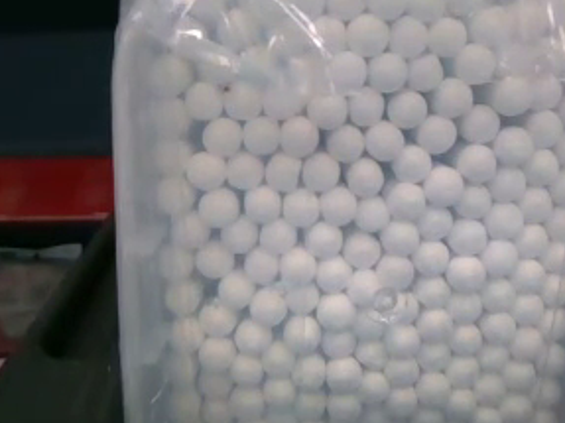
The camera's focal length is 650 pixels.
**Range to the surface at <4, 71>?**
44.7 cm

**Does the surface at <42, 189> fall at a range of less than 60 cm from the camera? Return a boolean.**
true

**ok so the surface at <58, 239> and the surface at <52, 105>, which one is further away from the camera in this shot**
the surface at <58, 239>

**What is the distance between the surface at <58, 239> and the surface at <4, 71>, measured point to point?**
44.4 cm

